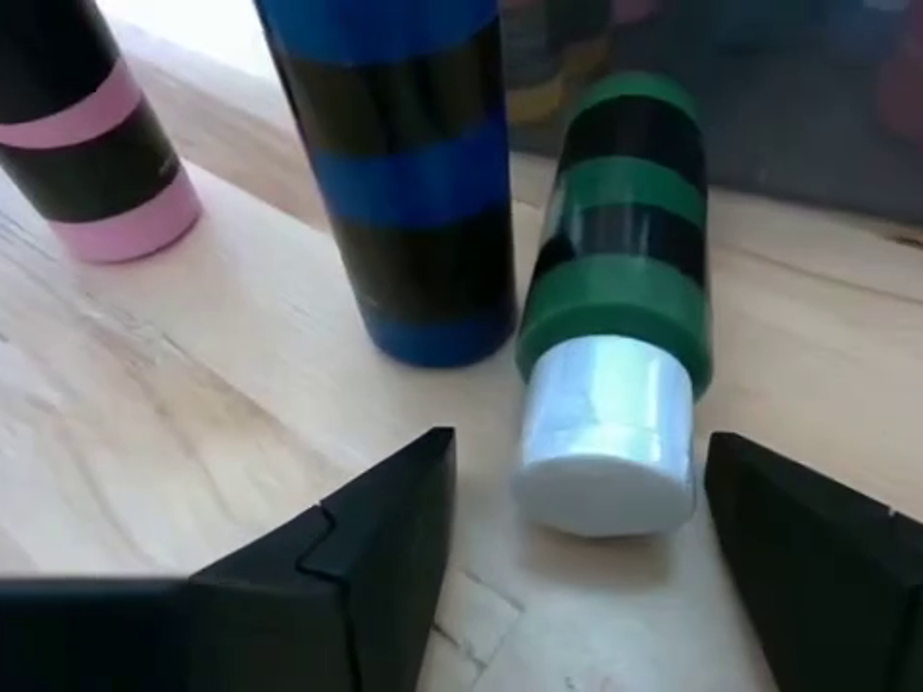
Input: To bring the green-banded paint bottle seen at (x=614, y=270) into the middle of the view after focusing on the blue-banded bottle seen at (x=400, y=193), should I tell the operator to pan left or right?
Output: right
Input: If a push sent the blue-banded bottle seen at (x=400, y=193) sliding toward the green-banded paint bottle seen at (x=614, y=270), which direction would it head from the camera's viewpoint, right or left?
Output: right
